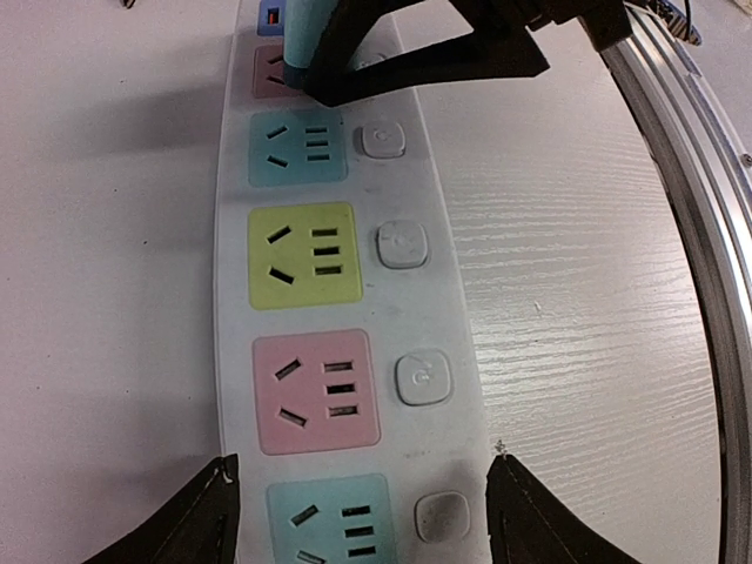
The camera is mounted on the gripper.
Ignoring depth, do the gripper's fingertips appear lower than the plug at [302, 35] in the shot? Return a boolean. true
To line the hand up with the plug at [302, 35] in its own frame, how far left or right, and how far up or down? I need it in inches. 0.8in to the left / 4.4in up
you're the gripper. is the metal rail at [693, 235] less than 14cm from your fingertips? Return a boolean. false
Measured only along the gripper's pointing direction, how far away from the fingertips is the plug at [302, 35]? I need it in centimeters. 8.3cm
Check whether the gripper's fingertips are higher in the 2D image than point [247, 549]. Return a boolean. true
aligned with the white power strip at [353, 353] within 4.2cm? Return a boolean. true
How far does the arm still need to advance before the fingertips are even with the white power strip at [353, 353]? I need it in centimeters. 3.0cm
